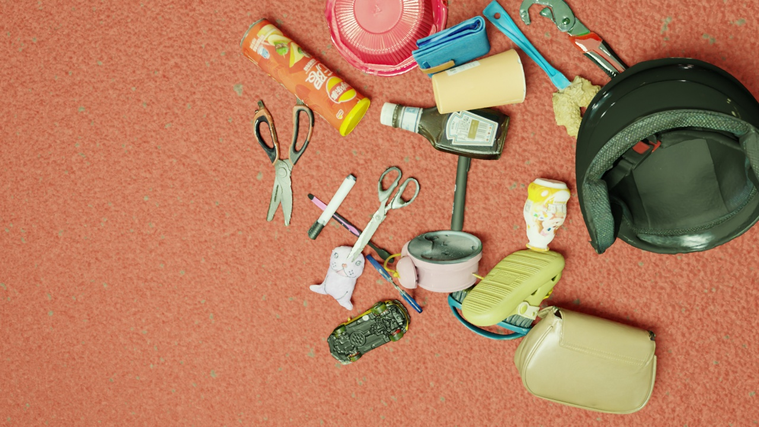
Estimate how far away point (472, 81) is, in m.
0.760
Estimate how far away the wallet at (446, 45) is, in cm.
78.0
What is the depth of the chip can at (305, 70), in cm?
86.7
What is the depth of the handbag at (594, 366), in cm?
84.5
